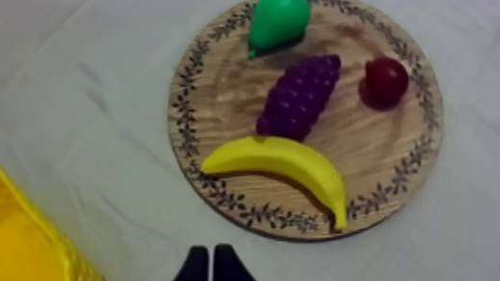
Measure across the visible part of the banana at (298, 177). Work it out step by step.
Real size ≈ 13.5 cm
Edges: (222, 145), (345, 197)
Size in pixels = sqrt((345 - 222)^2 + (197 - 145)^2) = 134 px
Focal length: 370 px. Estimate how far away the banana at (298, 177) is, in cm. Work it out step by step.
Depth = focal length * real size / size in pixels = 370 * 13.5 / 134 = 37.3 cm
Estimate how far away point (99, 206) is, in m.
0.439
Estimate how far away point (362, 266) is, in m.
0.346
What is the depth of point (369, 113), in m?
0.384
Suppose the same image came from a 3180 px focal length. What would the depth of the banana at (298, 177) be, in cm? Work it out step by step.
Depth = focal length * real size / size in pixels = 3180 * 13.5 / 134 = 320.4 cm
